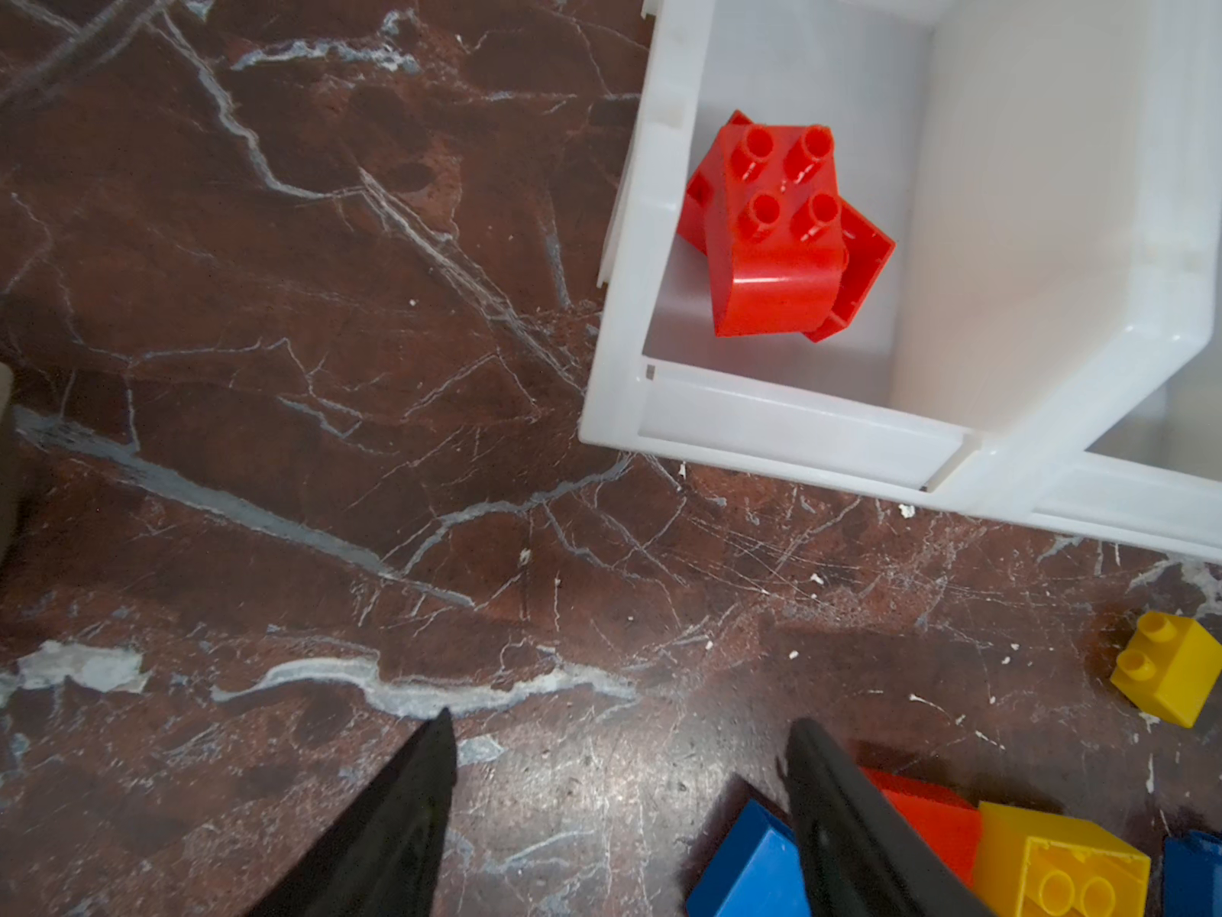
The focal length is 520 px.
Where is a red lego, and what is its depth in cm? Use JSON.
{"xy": [935, 810], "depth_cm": 17.0}
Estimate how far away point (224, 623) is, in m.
0.15
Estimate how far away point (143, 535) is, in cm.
15.1
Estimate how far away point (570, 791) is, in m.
0.17
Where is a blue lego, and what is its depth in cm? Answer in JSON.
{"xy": [1220, 876], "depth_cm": 18.6}
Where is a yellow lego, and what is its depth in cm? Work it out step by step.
Location: (1168, 666)
Endpoints: (1145, 712), (1192, 620)
Size in pixels = √((1192 - 1145)² + (712 - 620)²) = 103 px
Real size ≈ 3.6 cm
Distance = focal length × real size / size in pixels = 520 × 3.6 / 103 = 18.2 cm
